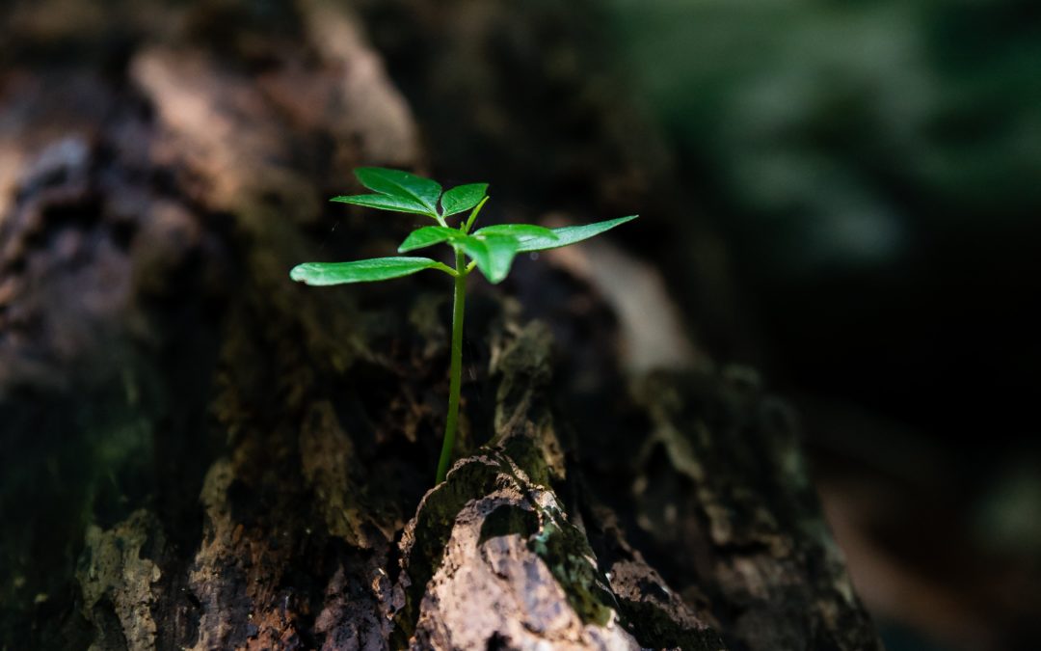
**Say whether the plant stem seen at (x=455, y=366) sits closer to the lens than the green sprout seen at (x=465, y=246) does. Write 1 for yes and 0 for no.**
0

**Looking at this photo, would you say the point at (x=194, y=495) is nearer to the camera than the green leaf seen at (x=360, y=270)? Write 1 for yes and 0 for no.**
0

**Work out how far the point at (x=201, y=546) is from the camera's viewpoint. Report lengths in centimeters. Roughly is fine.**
26 centimeters

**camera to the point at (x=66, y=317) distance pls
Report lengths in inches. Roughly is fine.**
12 inches

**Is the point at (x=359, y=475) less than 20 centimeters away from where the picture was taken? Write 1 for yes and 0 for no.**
0

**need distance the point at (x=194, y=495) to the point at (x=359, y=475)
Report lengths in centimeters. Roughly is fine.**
4 centimeters

